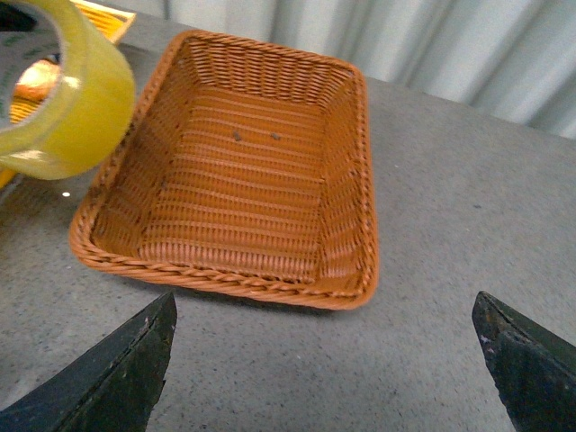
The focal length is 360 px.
From where this photo was taken, how far away is point <240, 144>?
41.9 centimeters.
What's the range from the camera to point <398, 200>?
43.3 centimeters.
Straight-line distance, point <131, 16> to point <398, 200>?
39.5 centimeters.
I need to know which of point <393, 245> and point <418, 101> is farther from the camera.
Point <418, 101>.
How far back from the lens is point <487, 16>?
51.2 centimeters.
Quick check: how far is point <487, 16> from point <273, 135>?
36.8 centimeters.
How far is point <418, 101> from point <393, 245>?
30.7 centimeters.
camera to point <131, 16> distance pls
43.5 centimeters.
